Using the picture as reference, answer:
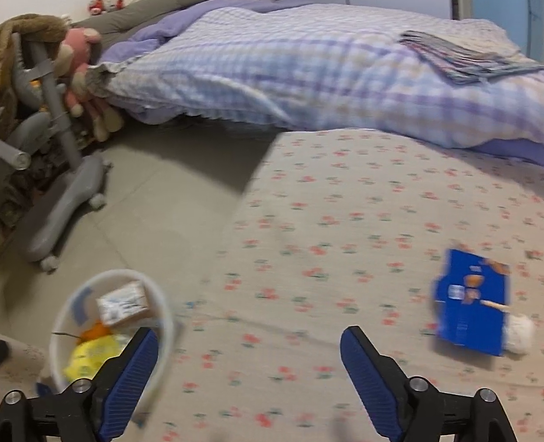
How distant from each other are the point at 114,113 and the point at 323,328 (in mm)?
1499

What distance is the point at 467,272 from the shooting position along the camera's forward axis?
0.189 metres

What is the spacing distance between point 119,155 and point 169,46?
0.627 metres

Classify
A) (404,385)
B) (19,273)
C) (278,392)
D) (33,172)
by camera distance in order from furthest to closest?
(33,172) > (19,273) > (278,392) > (404,385)

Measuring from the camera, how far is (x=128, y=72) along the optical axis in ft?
2.927

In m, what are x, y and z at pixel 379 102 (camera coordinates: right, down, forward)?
(0.167, -0.187, 0.369)

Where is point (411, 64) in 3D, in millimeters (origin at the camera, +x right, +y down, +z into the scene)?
(222, -255, 334)

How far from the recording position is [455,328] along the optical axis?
0.162 meters

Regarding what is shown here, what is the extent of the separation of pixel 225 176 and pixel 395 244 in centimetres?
72.1

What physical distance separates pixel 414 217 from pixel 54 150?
68.83 inches

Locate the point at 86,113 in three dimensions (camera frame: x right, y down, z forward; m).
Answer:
(-1.019, -0.658, 1.181)

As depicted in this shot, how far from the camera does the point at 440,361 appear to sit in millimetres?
163

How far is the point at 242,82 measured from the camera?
21.91 inches

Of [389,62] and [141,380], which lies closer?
[141,380]

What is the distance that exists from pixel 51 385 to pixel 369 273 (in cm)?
86.0

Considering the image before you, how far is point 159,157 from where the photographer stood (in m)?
1.080

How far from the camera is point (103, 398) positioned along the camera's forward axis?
54mm

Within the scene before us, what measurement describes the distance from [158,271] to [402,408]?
28.05 inches

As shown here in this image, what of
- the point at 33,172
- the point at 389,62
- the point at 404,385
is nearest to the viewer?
the point at 404,385

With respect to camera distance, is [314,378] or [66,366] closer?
[314,378]

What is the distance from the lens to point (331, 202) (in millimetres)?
293

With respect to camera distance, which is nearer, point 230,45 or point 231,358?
point 231,358

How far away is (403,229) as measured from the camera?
0.253 m
